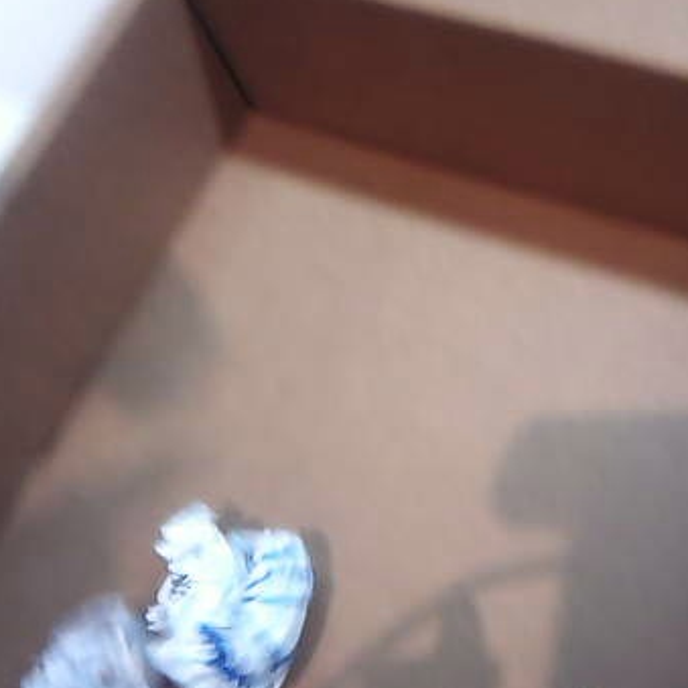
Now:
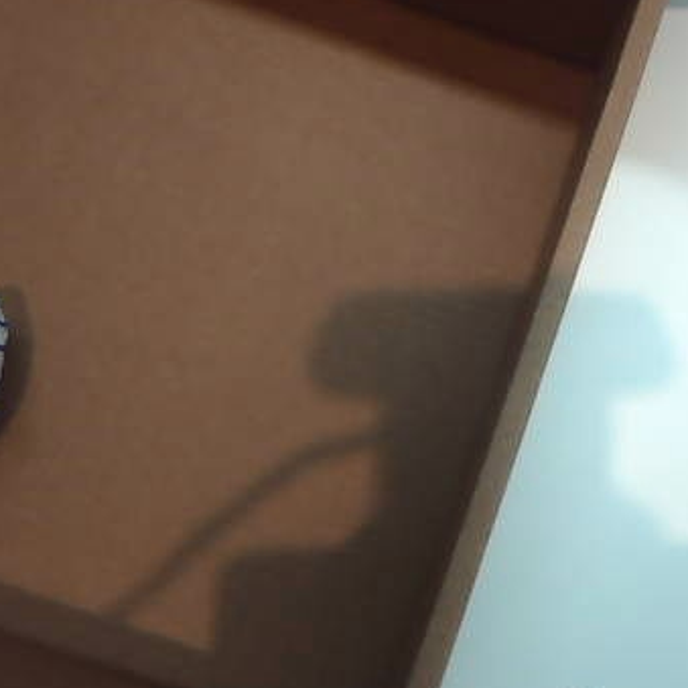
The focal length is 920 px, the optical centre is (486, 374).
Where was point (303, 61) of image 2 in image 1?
[599, 306]
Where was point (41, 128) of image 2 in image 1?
[349, 375]
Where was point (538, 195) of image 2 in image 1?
out of view
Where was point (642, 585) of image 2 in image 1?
out of view
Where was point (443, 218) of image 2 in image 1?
out of view
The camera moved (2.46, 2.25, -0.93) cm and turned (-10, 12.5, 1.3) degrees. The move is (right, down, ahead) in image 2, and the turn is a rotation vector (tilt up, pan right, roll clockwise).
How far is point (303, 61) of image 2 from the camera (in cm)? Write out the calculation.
In image 1: (599, 306)
Lens distortion: small
Corrected for the turn = (599, 306) rotated by (10, -12.5, -1.3) degrees = (394, 140)
Parallax in x = 394 - 303 = 91 px
Pixels from centre = 394 - 486 = -92 px
Depth = (focal length × move right - pixels from centre × move ahead) / parallax = (920 × 2.46 - (-92) × (-0.93)) / 91 = (2263.2 - 85.56) / 91 = 2177.64 / 91 = 23.9 cm
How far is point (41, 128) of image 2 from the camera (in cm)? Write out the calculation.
In image 1: (349, 375)
Lens distortion: small
Corrected for the turn = (349, 375) rotated by (10, -12.5, -1.3) degrees = (127, 213)
Parallax in x = 127 - 41 = 86 px
Pixels from centre = 127 - 486 = -359 px
Depth = (focal length × move right - pixels from centre × move ahead) / parallax = (920 × 2.46 - (-359) × (-0.93)) / 86 = (2263.2 - 333.87) / 86 = 1929.33 / 86 = 22.4 cm
